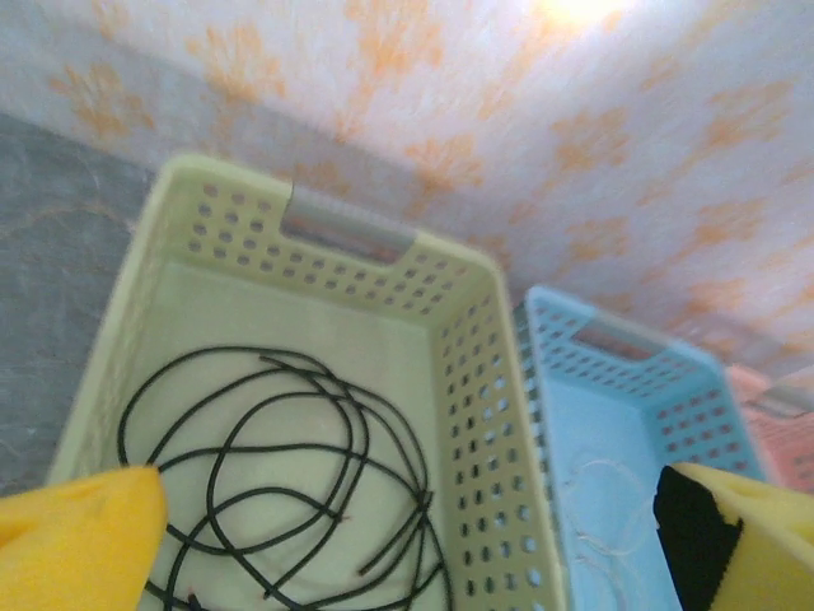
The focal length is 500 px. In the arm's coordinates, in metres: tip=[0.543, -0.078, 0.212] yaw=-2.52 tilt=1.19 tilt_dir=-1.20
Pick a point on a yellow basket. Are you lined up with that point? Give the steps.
Yellow basket: at (235, 261)
Spot straight below the gripper: below the image
Gap right in the image ≈ -0.025 m
Gap up in the image ≈ 0.186 m
Image right, in the arm's axes = (cos(yaw), sin(yaw)) = (cos(-2.52), sin(-2.52)) = (-0.813, -0.582)
Image up, in the arm's axes = (-sin(yaw), cos(yaw)) = (0.582, -0.813)
Move = gap right × image right + gap up × image up = -0.025 × (-0.813, -0.582) + 0.186 × (0.582, -0.813) = (0.129, -0.137) m
New position = tip + move = (0.543, -0.078) + (0.129, -0.137) = (0.672, -0.215) m
Length of the move = √(0.129² + (-0.137)²) = 0.188 m
Lined up (within 0.02 m)? 0.188 ≥ 0.02, so no
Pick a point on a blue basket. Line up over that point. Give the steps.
Blue basket: at (628, 401)
Spot straight below the gripper: below the image
Gap right in the image ≈ 0.335 m
Gap up in the image ≈ 0.182 m
Image right, in the arm's axes = (cos(yaw), sin(yaw)) = (cos(-2.52), sin(-2.52)) = (-0.813, -0.582)
Image up, in the arm's axes = (-sin(yaw), cos(yaw)) = (0.582, -0.813)
Move = gap right × image right + gap up × image up = 0.335 × (-0.813, -0.582) + 0.182 × (0.582, -0.813) = (-0.166, -0.343) m
New position = tip + move = (0.543, -0.078) + (-0.166, -0.343) = (0.377, -0.421) m
Length of the move = √((-0.166)² + (-0.343)²) = 0.381 m
Lined up already (within 0.02 m)? 0.381 ≥ 0.02, so no
